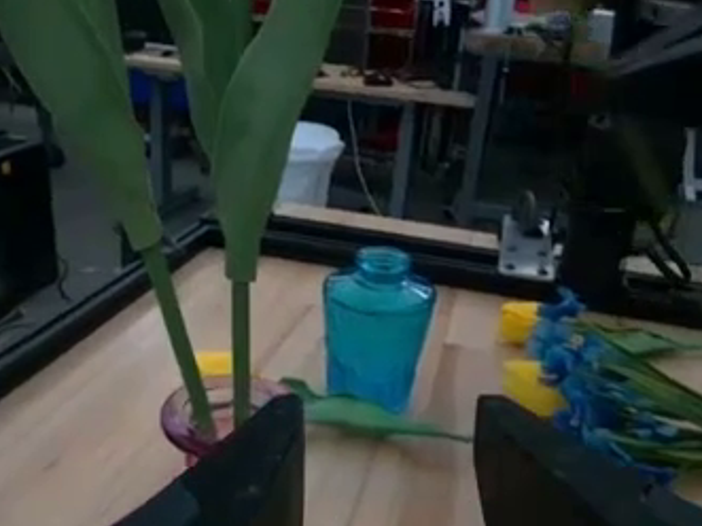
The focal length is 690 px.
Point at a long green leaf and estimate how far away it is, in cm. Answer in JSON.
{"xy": [283, 58], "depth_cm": 14.7}
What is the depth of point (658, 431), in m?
0.389
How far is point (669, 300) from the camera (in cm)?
59.6
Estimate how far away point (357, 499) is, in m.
0.360
